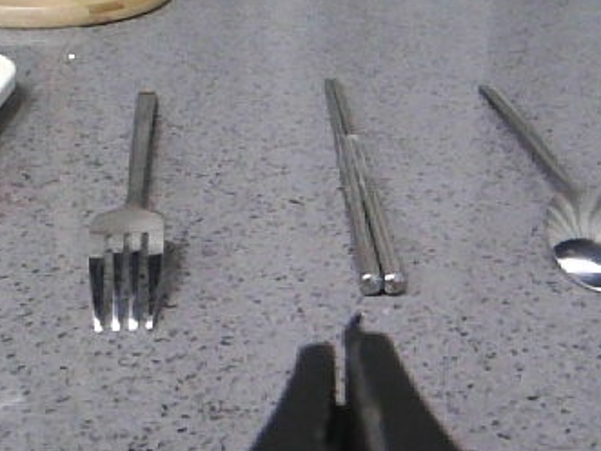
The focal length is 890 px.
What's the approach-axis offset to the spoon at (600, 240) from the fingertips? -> ~7.2 in
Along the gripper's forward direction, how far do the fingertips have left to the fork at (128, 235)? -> ~6.6 in
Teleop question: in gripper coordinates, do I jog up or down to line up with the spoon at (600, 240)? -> down
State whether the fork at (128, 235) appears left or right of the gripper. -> left
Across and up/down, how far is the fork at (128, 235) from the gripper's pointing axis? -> left by 2.8 in, down by 2.2 in
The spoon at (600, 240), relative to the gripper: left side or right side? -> right
